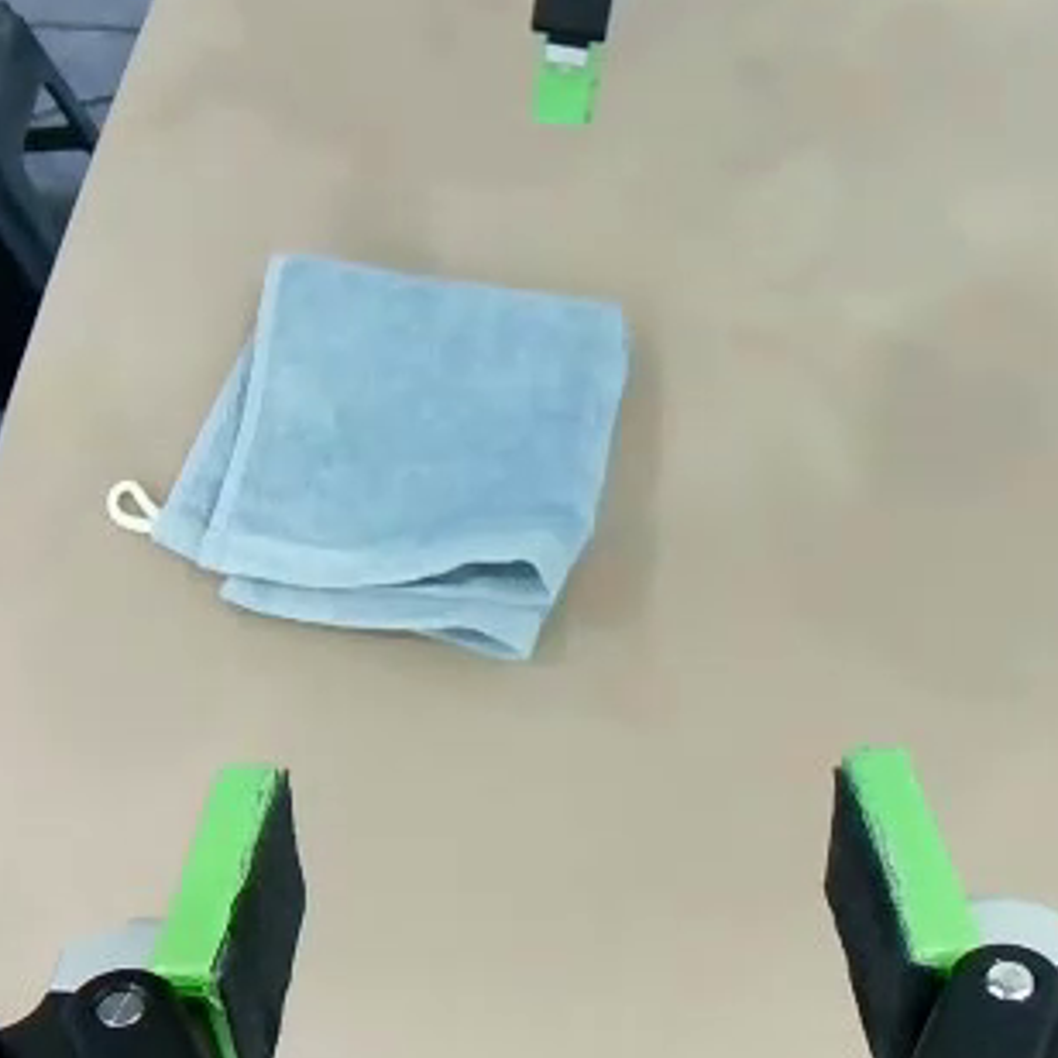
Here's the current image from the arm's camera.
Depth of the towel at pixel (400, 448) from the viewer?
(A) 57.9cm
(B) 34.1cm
(A)
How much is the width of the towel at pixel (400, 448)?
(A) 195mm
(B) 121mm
(A)
